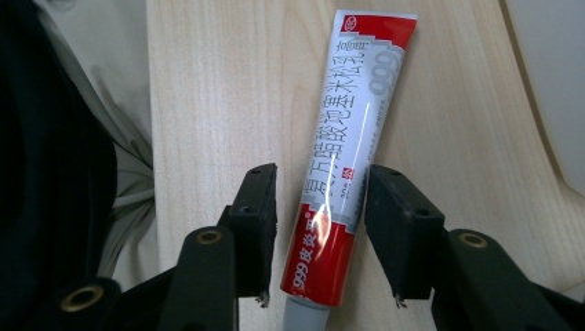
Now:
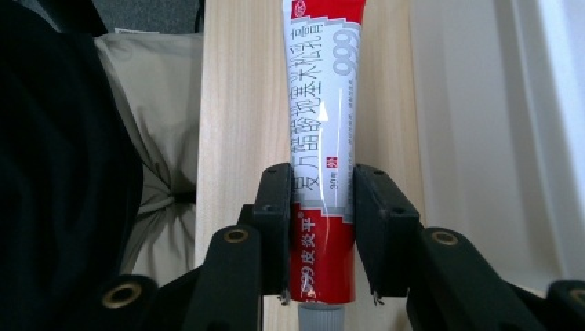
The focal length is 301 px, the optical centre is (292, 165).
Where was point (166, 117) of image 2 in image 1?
[132, 77]
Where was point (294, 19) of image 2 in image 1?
moved
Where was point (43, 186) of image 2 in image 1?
out of view
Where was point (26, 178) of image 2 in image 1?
out of view
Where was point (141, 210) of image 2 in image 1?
[119, 202]
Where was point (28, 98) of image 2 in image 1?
out of view
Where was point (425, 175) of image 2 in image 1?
[528, 57]
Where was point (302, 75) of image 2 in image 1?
moved
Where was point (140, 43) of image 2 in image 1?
out of view
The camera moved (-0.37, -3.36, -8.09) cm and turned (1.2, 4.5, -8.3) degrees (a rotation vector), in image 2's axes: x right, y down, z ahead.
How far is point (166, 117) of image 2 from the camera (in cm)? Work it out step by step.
Same point in image 1: (132, 77)
Lens distortion: small
Corrected for the turn = (132, 77) rotated by (-1.2, -4.5, 8.3) degrees = (116, 55)
Parallax in y = 55 - 117 = -62 px
Pixels from centre = 55 - 165 = -110 px
Depth = (focal length · move down - pixels from centre · move ahead) / parallax = (301 · (-3.36) - (-110) · (-8.09)) / (-62) = (-1011.36 - 889.9) / (-62) = -1901.26 / (-62) = 30.7 cm
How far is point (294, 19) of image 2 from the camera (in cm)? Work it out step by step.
Same point in image 1: it moved, so can't triangulate
Depth by eye ≈ 9.9 cm
